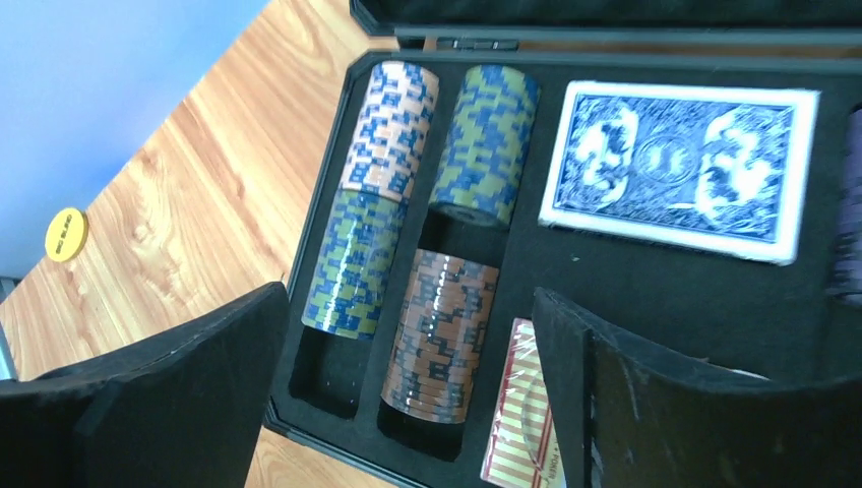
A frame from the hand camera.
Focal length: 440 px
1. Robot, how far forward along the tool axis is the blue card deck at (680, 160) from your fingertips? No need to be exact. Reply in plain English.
Still 5 cm.
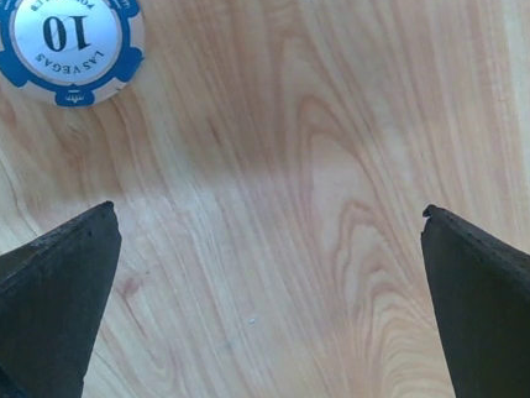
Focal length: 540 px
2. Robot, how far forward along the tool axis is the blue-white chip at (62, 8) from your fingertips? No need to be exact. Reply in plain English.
Still 4 cm.
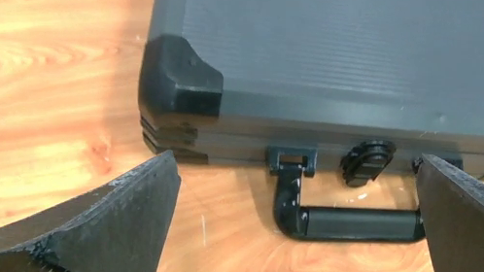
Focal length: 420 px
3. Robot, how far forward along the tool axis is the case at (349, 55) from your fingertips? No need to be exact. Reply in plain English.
Still 13 cm.
